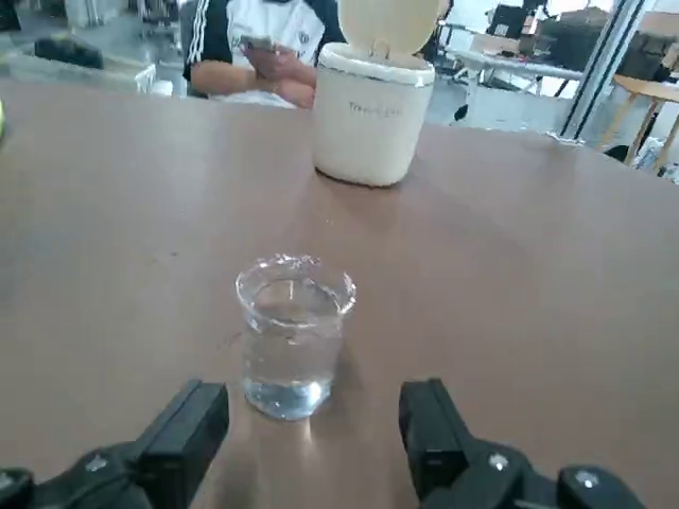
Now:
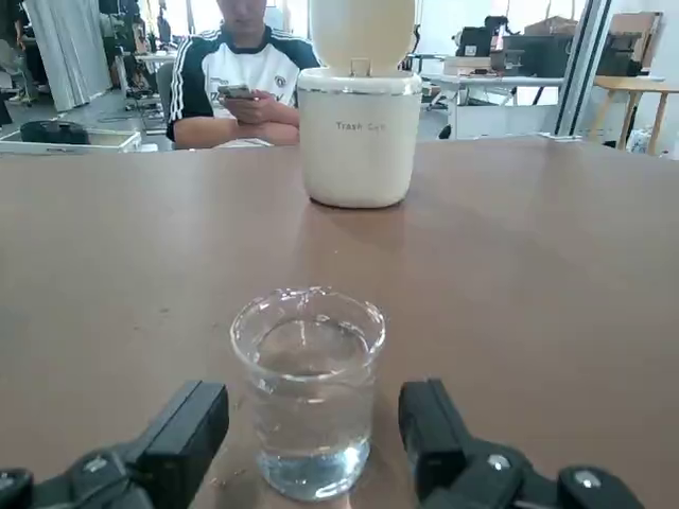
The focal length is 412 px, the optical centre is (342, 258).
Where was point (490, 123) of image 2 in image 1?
[507, 110]
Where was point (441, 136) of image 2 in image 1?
[456, 115]
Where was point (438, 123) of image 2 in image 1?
[456, 100]
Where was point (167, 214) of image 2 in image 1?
[181, 164]
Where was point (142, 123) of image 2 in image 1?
[157, 52]
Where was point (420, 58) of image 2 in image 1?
[450, 28]
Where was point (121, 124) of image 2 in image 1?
[135, 50]
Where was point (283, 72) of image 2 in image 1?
[308, 28]
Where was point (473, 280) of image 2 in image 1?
[447, 266]
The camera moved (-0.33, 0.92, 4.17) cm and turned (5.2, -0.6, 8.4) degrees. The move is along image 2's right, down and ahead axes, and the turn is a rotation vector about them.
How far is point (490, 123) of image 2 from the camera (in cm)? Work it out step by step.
In image 1: (507, 110)
Lens distortion: small
With the camera's turn undone = (507, 110) rotated by (-5.2, 0.6, -8.4) degrees = (487, 128)
Shift in y = 128 - 123 = 5 px, too small to triangulate
Depth ≈ 255.6 cm
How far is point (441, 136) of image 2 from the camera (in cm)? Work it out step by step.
In image 1: (456, 115)
Lens distortion: small
With the camera's turn undone = (456, 115) rotated by (-5.2, 0.6, -8.4) degrees = (438, 140)
Shift in y = 140 - 136 = 4 px, too small to triangulate
Depth ≈ 256.3 cm
